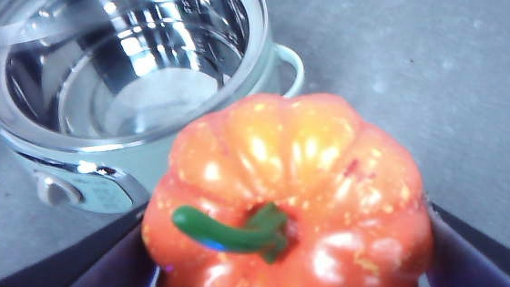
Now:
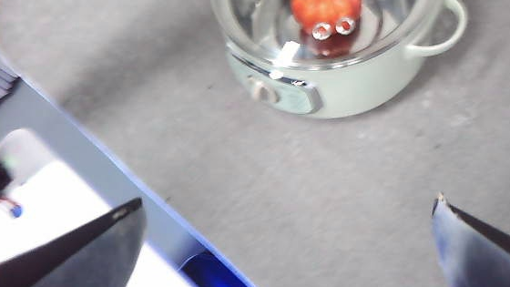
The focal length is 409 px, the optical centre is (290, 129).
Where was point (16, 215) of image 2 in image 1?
out of view
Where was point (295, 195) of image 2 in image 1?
out of view
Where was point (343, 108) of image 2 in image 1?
hidden
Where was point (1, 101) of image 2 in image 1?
out of view
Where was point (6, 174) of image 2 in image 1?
out of view
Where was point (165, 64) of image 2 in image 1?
out of view
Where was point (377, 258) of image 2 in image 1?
out of view
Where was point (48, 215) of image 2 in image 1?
out of view
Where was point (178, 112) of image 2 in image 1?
out of view
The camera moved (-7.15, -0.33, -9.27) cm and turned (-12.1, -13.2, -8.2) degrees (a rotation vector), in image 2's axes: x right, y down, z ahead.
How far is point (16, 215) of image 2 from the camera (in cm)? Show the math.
In image 1: out of view, so can't triangulate
Depth ≈ 53.8 cm
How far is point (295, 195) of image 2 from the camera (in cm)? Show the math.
In image 1: out of view, so can't triangulate
Depth ≈ 48.3 cm
